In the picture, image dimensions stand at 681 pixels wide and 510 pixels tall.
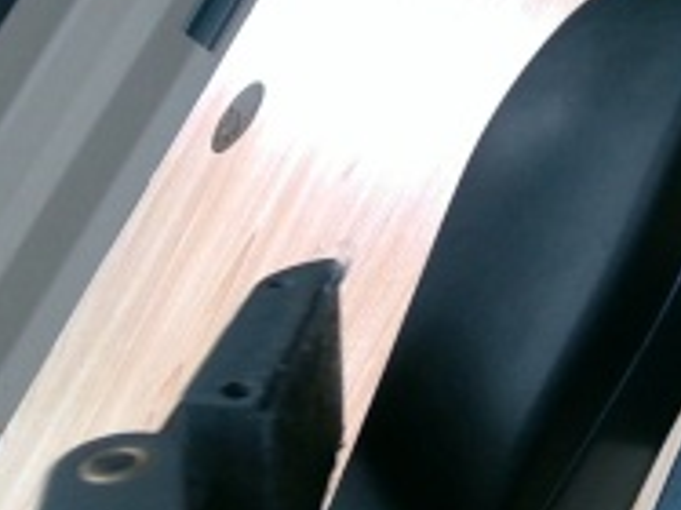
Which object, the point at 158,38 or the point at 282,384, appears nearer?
the point at 282,384

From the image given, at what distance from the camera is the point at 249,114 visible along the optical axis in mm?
472

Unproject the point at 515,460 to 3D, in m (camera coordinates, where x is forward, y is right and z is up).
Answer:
(0.072, 0.016, -0.019)

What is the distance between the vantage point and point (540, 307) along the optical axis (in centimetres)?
7.6

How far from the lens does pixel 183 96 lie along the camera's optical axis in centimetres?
156.9

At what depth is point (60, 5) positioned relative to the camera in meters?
1.416

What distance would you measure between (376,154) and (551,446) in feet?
0.892

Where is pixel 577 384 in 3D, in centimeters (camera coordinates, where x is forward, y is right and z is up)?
(7.1, 2.2, -1.2)

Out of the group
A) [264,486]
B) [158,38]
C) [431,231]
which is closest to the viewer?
[264,486]

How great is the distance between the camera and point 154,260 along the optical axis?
47.3cm

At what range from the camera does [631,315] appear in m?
0.071

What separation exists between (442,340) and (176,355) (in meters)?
0.322

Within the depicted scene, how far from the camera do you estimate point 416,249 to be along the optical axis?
0.283 meters

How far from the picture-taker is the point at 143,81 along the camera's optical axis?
1522mm

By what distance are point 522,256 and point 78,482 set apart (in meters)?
0.046

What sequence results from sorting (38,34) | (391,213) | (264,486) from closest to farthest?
(264,486), (391,213), (38,34)

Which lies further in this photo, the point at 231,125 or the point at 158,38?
the point at 158,38

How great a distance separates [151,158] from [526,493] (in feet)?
5.063

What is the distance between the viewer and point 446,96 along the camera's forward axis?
316mm

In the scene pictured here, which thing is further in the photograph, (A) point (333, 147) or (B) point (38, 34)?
(B) point (38, 34)

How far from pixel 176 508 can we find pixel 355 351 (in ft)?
0.731

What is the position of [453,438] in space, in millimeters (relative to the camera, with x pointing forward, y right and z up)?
(78, 11, -19)

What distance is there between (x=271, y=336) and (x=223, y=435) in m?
0.015
